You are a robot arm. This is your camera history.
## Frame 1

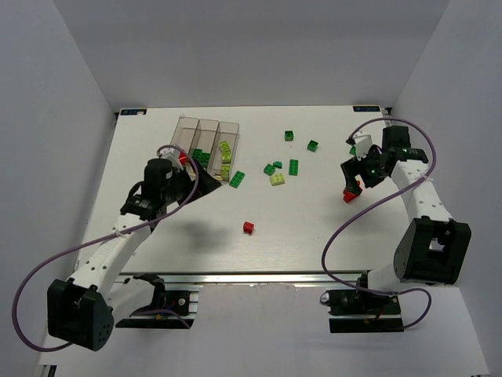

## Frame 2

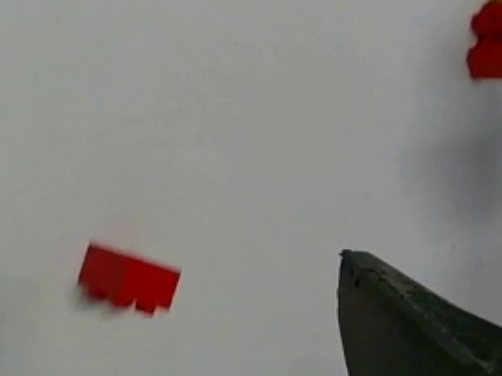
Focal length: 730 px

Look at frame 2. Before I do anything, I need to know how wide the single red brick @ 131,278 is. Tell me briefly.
Maybe 0.9 inches.
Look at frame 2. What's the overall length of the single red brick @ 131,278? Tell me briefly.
Around 1.8 inches, longest side.
